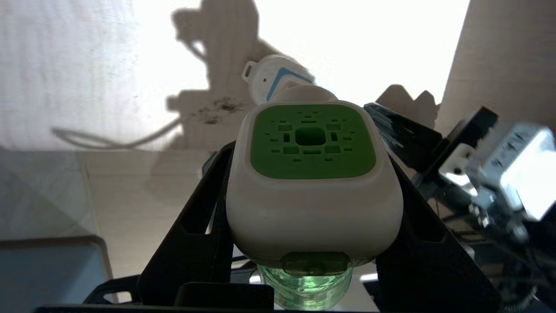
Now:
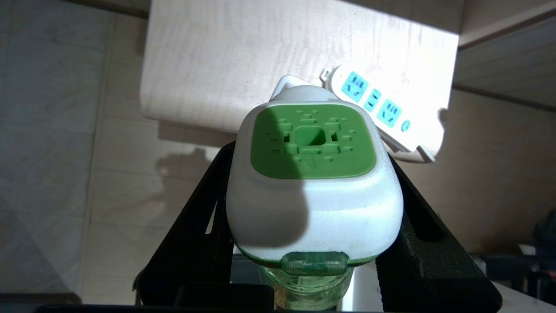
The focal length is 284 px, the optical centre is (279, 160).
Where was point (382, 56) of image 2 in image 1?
[340, 24]
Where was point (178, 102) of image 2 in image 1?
[47, 141]
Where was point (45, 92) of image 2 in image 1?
out of view
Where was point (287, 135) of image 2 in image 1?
moved
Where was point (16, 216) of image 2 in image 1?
[17, 178]
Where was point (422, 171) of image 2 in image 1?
hidden
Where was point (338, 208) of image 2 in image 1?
moved
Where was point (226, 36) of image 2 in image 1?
[83, 34]
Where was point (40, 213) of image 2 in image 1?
[38, 172]
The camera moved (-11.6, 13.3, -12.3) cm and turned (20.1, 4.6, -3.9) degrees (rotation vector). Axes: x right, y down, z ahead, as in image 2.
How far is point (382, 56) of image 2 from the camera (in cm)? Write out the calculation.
Same point in image 1: (340, 24)
Lens distortion: small
Corrected for the turn = (340, 24) rotated by (-20.1, -4.6, 3.9) degrees = (317, 137)
Parallax in y = 137 - 56 = 81 px
Pixels from centre = 137 - 160 = -23 px
Depth = (focal length * move down - pixels from centre * move ahead) / parallax = (284 * 13.3 - (-23) * (-12.3)) / 81 = (3777.2 - 282.9) / 81 = 3494.3 / 81 = 43.1 cm
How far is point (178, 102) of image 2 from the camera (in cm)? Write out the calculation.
Same point in image 1: (47, 141)
Lens distortion: small
Corrected for the turn = (47, 141) rotated by (-20.1, -4.6, 3.9) degrees = (-3, 227)
Parallax in x = -3 - 178 = -181 px
Pixels from centre = -3 - 279 = -282 px
Depth = (focal length * move right - pixels from centre * move ahead) / parallax = (284 * (-11.6) - (-282) * (-12.3)) / (-181) = (-3294.4 - 3468.6) / (-181) = -6763 / (-181) = 37.4 cm
